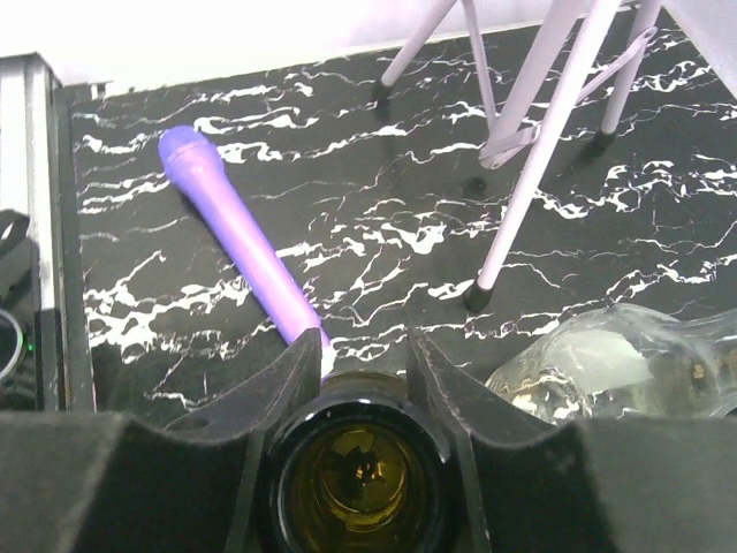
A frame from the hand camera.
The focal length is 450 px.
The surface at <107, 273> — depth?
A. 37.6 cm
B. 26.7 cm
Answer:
A. 37.6 cm
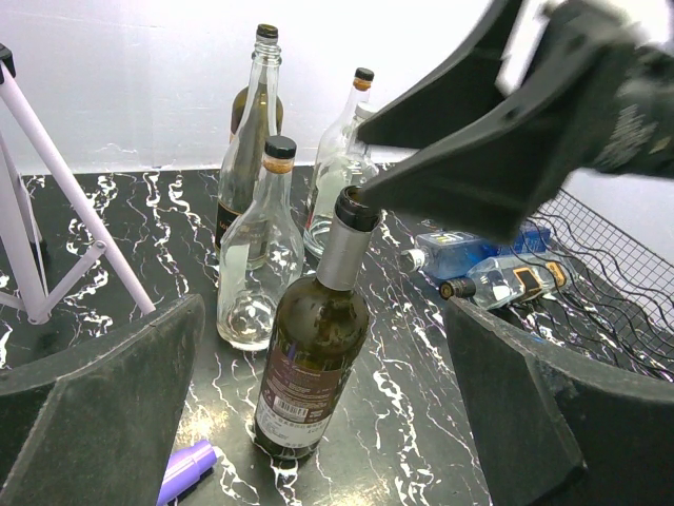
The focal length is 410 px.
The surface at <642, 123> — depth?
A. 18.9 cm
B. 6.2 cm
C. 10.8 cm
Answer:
A. 18.9 cm
